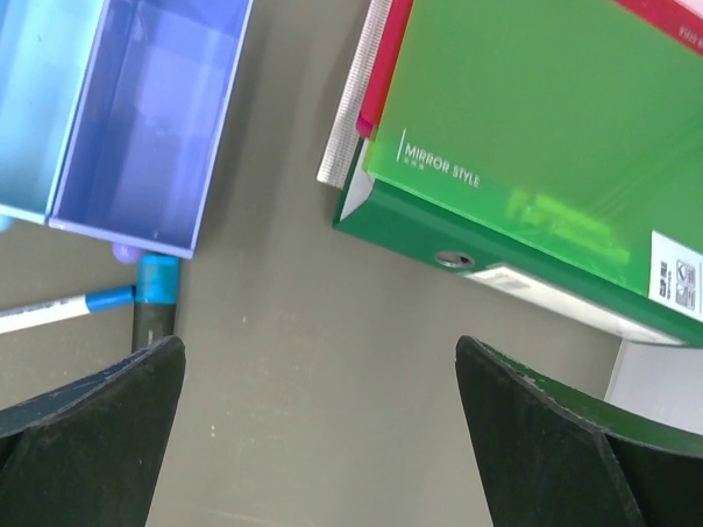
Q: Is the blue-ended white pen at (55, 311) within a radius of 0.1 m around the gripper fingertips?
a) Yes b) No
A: b
